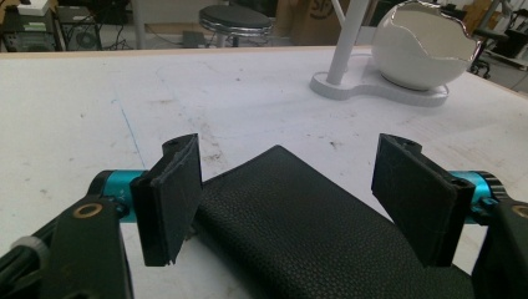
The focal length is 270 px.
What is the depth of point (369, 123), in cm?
31.8
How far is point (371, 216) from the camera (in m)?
0.175
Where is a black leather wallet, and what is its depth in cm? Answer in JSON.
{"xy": [315, 246], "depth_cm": 15.0}
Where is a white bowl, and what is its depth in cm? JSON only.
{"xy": [426, 54], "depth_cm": 33.9}
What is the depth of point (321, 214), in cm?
16.9
